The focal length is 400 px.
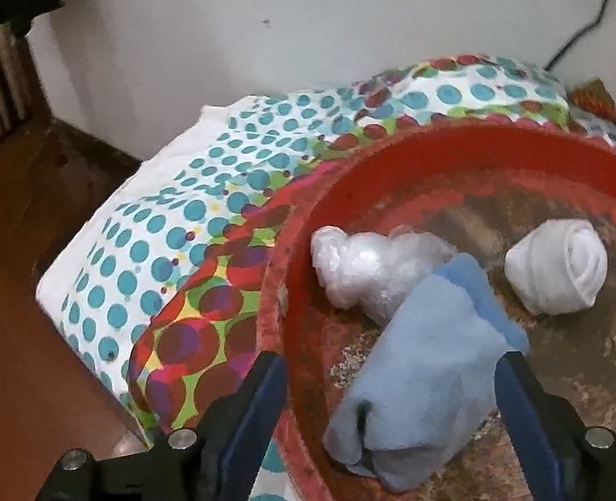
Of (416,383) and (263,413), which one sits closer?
(263,413)

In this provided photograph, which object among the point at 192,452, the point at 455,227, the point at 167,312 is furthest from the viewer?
the point at 455,227

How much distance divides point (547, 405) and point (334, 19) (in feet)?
1.903

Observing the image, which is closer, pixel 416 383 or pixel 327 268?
pixel 416 383

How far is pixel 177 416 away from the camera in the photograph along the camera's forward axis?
0.561 ft

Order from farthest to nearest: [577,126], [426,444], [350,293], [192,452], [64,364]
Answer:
[64,364] → [577,126] → [350,293] → [426,444] → [192,452]

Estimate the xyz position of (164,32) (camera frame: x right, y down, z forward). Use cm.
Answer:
(-34.5, -47.8, 76.9)

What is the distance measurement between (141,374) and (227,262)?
8.1 cm

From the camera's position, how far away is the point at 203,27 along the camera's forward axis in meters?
0.690

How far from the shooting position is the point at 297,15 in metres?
0.552

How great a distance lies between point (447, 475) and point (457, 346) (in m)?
0.059

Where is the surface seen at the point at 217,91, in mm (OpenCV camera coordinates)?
(-201, -328, 785)

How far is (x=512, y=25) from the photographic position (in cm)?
37.2

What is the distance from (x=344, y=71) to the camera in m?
0.568

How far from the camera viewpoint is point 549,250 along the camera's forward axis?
173 mm

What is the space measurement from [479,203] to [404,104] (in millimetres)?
127

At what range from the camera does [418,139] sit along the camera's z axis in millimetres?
251

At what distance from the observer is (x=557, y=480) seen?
0.183ft

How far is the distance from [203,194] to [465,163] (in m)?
0.270

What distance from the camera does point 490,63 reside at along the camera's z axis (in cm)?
36.5

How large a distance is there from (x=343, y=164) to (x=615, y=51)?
0.362 meters

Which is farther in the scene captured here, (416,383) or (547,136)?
(547,136)

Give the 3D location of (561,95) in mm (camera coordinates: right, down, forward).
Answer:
(252, -164, 330)
